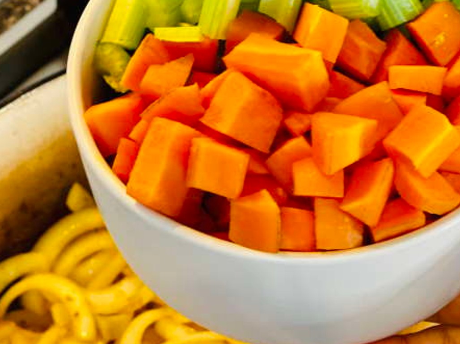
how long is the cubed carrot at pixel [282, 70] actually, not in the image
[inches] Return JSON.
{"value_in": 1.1}

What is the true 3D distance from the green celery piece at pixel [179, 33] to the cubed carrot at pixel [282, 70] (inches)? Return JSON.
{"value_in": 1.4}

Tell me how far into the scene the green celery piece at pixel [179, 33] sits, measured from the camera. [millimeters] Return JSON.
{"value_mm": 348}

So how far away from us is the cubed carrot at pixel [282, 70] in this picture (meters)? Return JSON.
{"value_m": 0.328}

